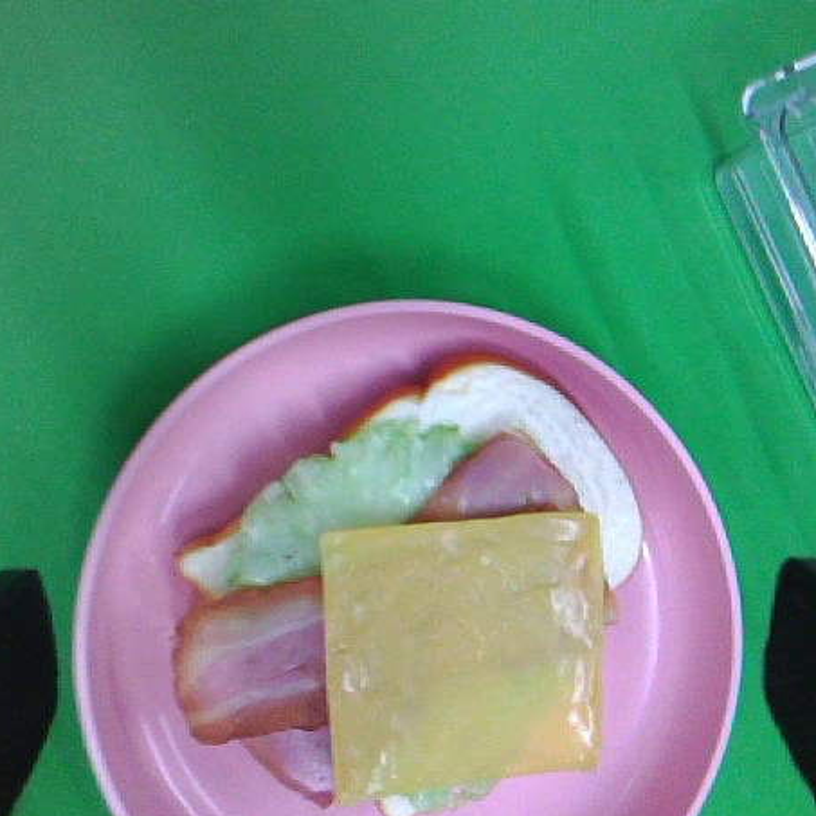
Q1. In this picture, the green cloth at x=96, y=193 is left of the gripper or right?
A1. It's left for the green cloth.

Q2. In this picture, the pink plate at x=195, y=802 is left of the gripper or right?
A2. It's left for the pink plate.

Q3. From the camera, how far is the green cloth?
A3. Close to 29.4 centimeters.

Q4. Checking: how far is the pink plate from my camera right now?
A4. Somewhere near 27.4 centimeters.

